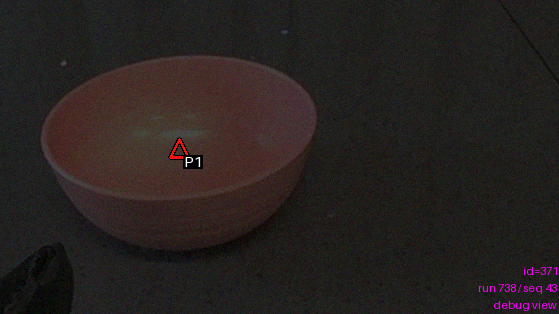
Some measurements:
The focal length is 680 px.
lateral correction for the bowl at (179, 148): left
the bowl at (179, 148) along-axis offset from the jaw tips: 24.9 cm
